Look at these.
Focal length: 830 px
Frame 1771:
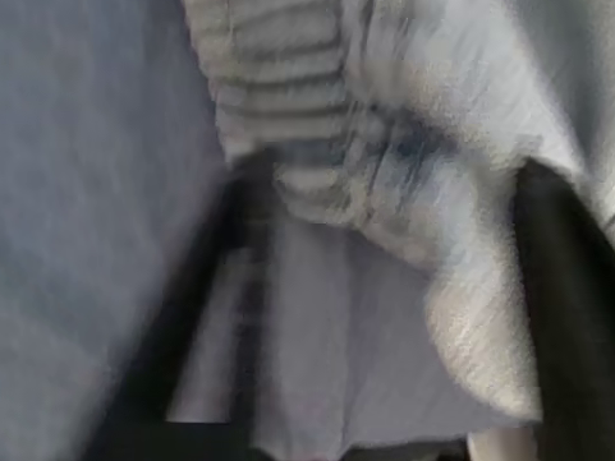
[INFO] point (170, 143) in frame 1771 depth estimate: 18.3 centimetres
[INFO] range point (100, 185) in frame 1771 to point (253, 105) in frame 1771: 3.7 centimetres
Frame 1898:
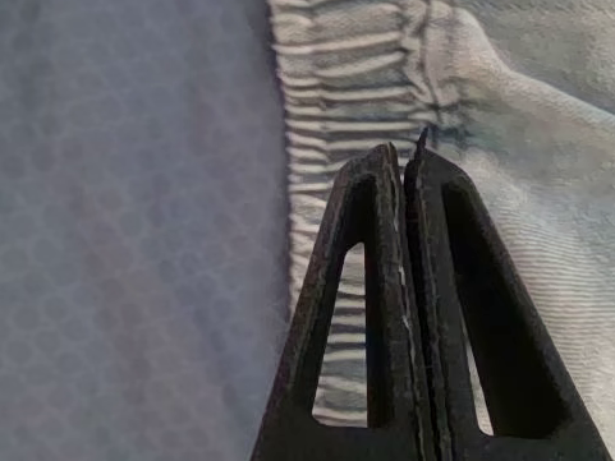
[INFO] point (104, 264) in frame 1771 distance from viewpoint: 18.6 centimetres
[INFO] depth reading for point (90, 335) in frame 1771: 19.2 centimetres
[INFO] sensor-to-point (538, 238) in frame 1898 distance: 20.8 centimetres
